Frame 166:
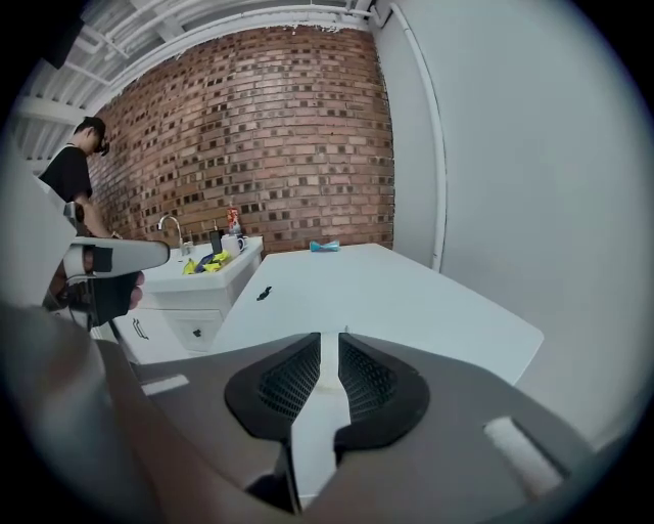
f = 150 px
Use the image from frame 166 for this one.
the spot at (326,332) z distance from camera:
253 mm
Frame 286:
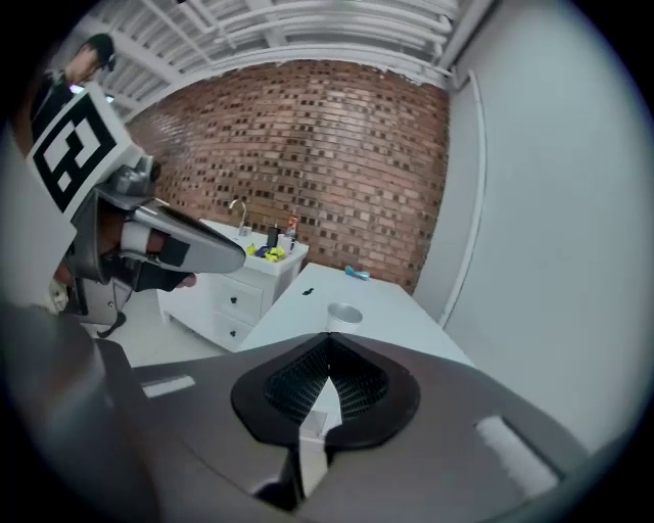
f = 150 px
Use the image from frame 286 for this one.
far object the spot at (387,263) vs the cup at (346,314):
The spot at (387,263)
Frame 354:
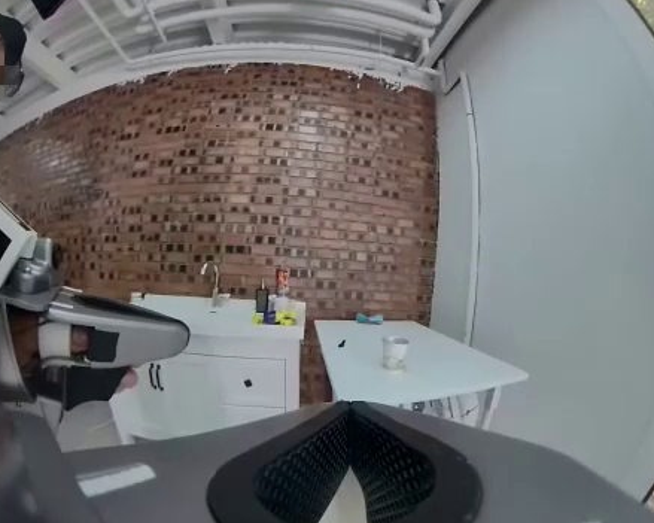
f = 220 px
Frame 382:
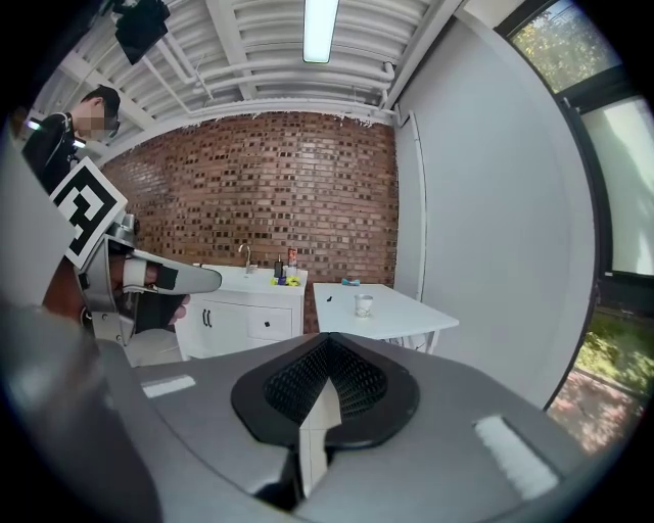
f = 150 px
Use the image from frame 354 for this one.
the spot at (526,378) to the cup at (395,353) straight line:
442 mm
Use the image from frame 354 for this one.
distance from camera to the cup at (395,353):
540 mm
